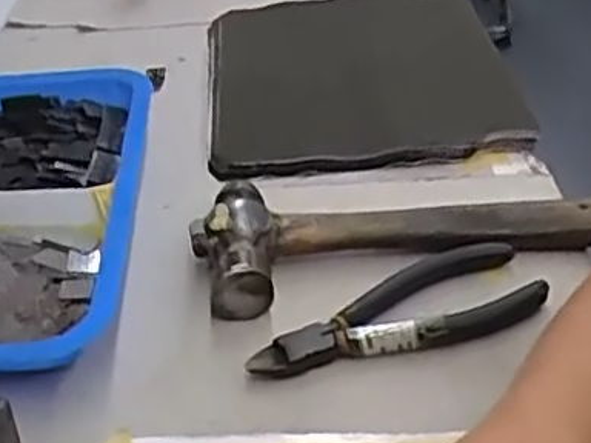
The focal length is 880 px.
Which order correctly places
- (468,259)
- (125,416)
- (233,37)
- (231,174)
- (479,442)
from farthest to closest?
(233,37)
(231,174)
(468,259)
(125,416)
(479,442)

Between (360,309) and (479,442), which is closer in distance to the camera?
(479,442)

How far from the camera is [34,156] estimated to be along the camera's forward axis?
52.9cm

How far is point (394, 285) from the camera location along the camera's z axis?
0.439 metres

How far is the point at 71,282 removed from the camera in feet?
1.460

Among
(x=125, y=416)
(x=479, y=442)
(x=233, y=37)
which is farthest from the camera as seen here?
(x=233, y=37)

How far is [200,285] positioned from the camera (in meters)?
0.469

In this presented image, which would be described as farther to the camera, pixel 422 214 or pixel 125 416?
pixel 422 214

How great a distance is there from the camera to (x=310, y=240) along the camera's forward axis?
18.11 inches

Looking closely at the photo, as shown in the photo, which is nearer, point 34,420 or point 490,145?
point 34,420

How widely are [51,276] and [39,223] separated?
0.159 feet

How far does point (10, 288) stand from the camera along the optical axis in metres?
0.438

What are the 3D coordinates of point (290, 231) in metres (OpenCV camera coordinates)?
(-0.003, 0.005, 0.459)

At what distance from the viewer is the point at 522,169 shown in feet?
1.737

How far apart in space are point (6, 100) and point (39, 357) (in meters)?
0.257

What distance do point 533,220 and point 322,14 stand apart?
31.7cm

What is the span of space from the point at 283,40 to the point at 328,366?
0.362 m

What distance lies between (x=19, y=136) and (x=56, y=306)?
0.161 meters

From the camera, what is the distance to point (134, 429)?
383mm

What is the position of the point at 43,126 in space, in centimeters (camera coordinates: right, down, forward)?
(-16.3, -6.1, 55.7)

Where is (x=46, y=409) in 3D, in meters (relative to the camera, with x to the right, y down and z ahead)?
(-0.115, 0.087, 0.401)

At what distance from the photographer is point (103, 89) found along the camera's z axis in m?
0.580

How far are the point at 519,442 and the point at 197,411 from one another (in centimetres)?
15.8
